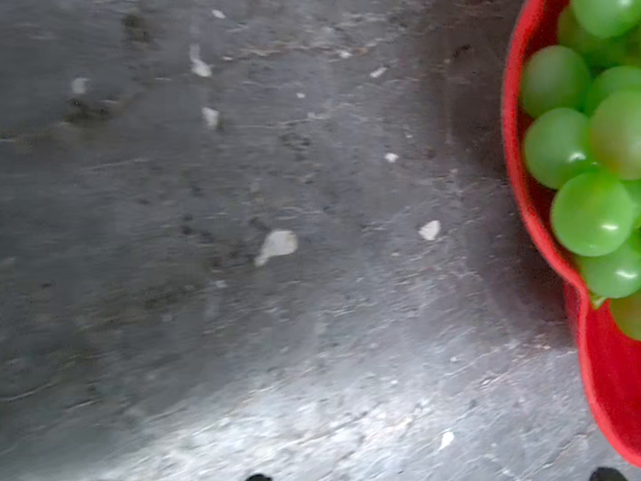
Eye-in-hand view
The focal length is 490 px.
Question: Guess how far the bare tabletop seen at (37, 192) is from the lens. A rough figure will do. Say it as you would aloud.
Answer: One hundred thirty-nine millimetres

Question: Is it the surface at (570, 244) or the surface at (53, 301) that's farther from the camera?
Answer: The surface at (53, 301)

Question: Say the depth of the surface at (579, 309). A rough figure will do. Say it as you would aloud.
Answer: One hundred twenty-nine millimetres

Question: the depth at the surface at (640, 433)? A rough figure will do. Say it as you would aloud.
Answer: One hundred thirty-eight millimetres

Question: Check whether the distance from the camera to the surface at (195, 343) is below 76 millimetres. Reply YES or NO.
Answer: NO

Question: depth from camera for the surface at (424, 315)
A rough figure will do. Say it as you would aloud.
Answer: One hundred sixty-eight millimetres

